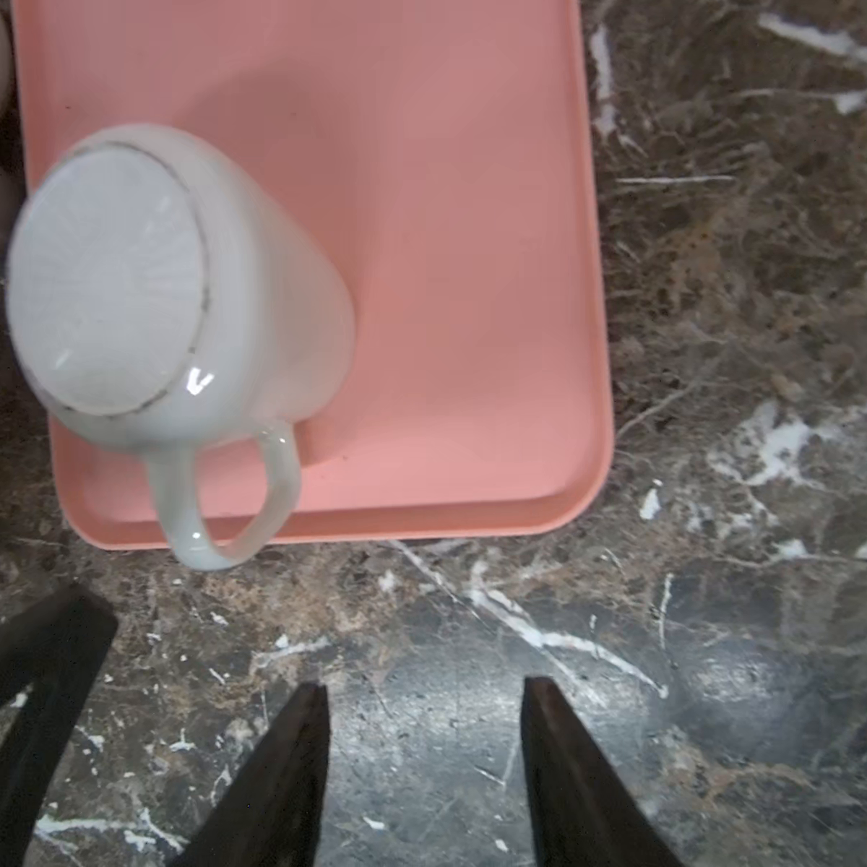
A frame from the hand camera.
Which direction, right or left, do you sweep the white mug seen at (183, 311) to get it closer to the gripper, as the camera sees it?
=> Right.
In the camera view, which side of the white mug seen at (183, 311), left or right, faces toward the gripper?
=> Right.
